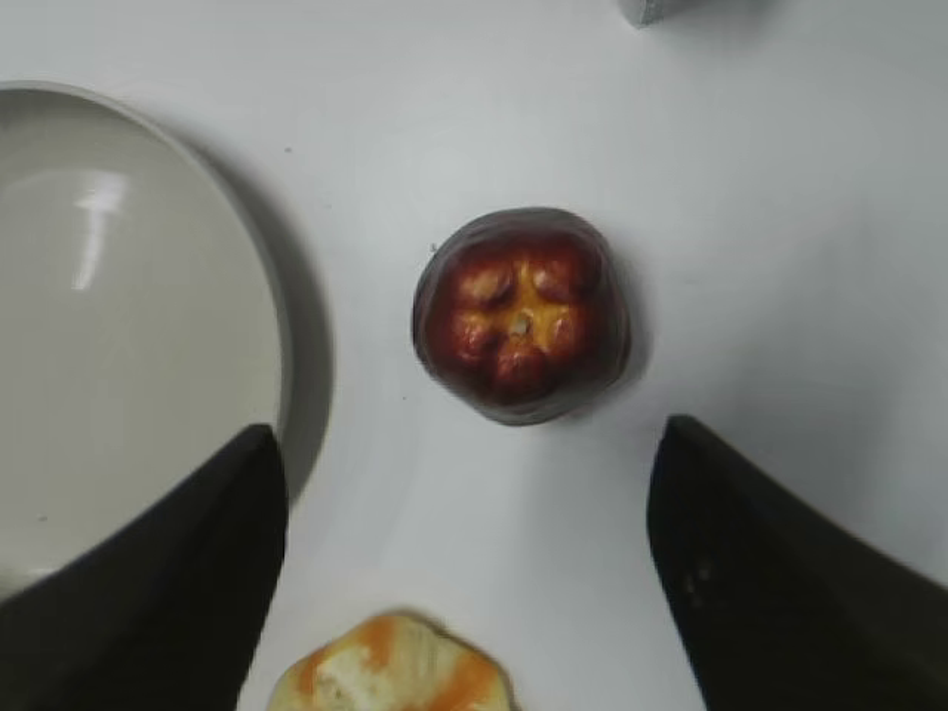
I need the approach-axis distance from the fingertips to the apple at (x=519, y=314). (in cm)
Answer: Around 7.8cm
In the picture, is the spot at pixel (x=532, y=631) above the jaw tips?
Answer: No
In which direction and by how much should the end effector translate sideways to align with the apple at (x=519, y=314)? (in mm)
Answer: Right by 15mm
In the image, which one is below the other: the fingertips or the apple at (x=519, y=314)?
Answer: The fingertips
